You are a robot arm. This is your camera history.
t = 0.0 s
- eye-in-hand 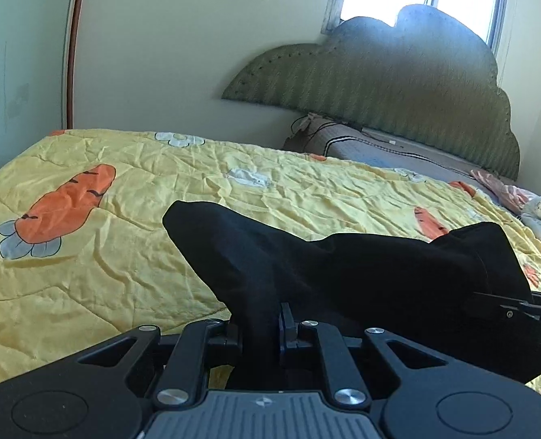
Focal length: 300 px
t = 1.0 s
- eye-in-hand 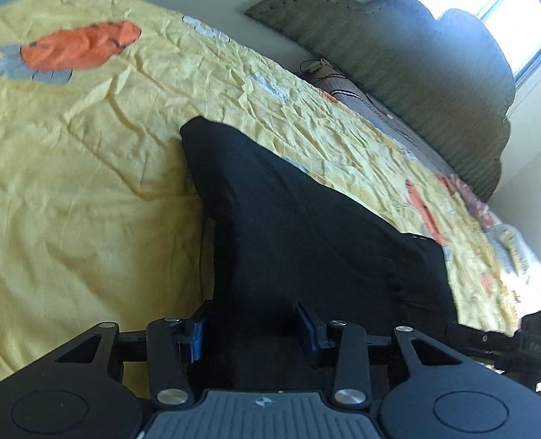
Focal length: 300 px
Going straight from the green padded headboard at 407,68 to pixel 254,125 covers 1.34 m.
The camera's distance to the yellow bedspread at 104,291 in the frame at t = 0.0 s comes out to 0.23 m.
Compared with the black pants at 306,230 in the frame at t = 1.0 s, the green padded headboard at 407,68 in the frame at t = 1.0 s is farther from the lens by 1.06 m.
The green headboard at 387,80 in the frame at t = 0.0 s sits 1.30 m from the camera.
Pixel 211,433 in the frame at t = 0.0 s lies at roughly 0.05 m from the camera.
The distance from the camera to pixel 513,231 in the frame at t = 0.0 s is 0.60 m.
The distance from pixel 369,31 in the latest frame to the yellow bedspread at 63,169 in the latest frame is 1.41 m.
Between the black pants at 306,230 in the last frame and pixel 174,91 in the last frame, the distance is 0.20 m.
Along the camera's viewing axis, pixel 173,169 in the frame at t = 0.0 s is 0.47 m out.
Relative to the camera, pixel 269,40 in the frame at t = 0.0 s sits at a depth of 1.17 m.
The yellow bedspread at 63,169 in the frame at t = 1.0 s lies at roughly 0.15 m from the camera.
